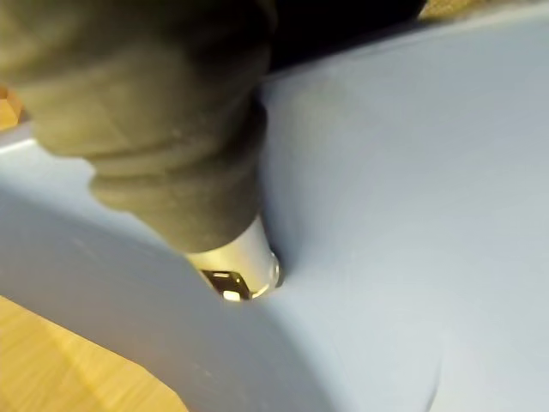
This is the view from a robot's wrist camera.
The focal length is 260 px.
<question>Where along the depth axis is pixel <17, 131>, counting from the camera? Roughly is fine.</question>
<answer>Around 96 millimetres.</answer>
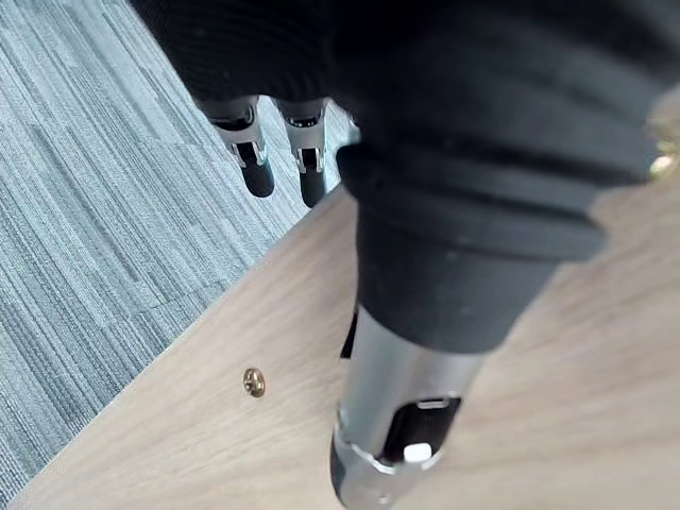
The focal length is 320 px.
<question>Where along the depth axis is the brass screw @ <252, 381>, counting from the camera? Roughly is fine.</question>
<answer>Around 118 millimetres.</answer>
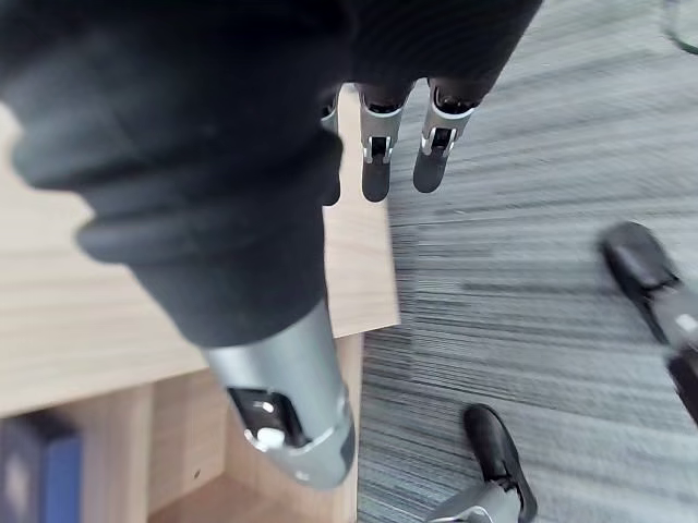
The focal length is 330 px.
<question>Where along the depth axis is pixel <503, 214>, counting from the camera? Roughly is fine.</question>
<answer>Around 611 millimetres.</answer>
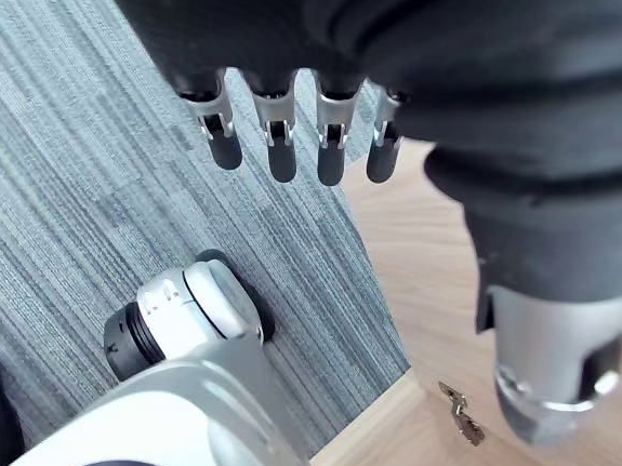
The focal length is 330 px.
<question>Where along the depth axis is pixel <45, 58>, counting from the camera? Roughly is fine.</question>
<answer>Around 531 millimetres.</answer>
